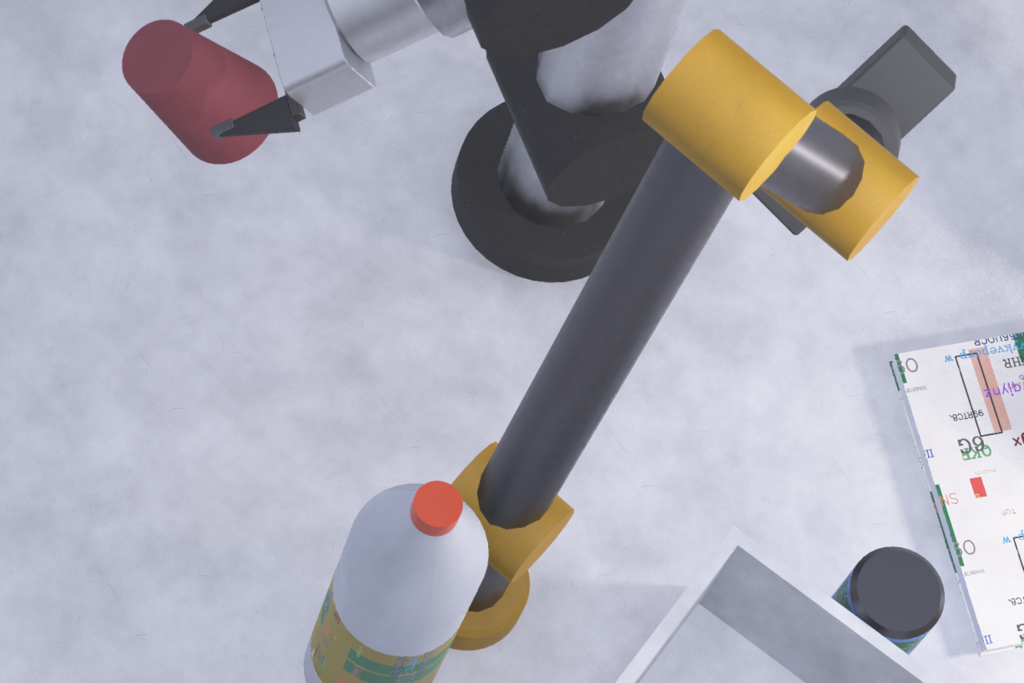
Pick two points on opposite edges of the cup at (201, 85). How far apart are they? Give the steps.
Physical size ≈ 6.2 cm
Edges: (163, 121), (236, 54)
Size in pixels = √((236 − 163)² + (121 − 54)²) = 99 px
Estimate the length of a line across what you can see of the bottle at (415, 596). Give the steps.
Physical size ≈ 8.6 cm
Edges: (336, 567), (464, 615)
Size in pixels = √((464 − 336)² + (615 − 567)²) = 137 px
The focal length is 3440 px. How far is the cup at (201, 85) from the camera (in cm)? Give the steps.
Depth = focal length × physical size / size in pixels = 3440 × 6.2 / 99 = 215.4 cm
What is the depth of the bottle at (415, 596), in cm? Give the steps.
Depth = focal length × physical size / size in pixels = 3440 × 8.6 / 137 = 215.9 cm
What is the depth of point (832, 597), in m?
2.361
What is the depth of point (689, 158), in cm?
182.7
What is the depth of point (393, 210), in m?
2.491
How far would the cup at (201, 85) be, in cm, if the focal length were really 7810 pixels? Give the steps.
Depth = focal length × physical size / size in pixels = 7810 × 6.2 / 99 = 489.1 cm
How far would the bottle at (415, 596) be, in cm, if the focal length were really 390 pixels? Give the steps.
Depth = focal length × physical size / size in pixels = 390 × 8.6 / 137 = 24.5 cm
